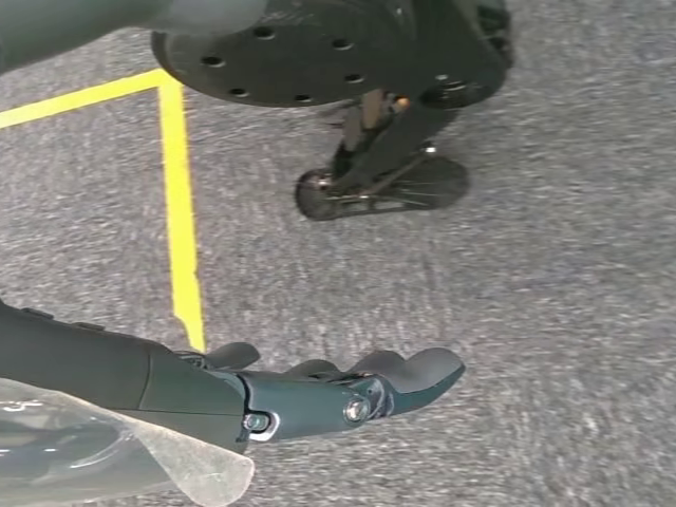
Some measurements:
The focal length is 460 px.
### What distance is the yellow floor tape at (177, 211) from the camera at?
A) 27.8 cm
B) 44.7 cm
B)

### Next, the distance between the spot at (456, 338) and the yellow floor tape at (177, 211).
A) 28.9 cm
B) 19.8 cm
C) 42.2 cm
A)

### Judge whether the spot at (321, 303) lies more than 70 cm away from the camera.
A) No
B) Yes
A)

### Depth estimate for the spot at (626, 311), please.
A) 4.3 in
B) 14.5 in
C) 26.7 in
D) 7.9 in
B)

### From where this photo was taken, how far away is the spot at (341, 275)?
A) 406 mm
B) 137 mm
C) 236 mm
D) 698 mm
A)

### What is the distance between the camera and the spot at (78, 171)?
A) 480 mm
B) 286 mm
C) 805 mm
A)

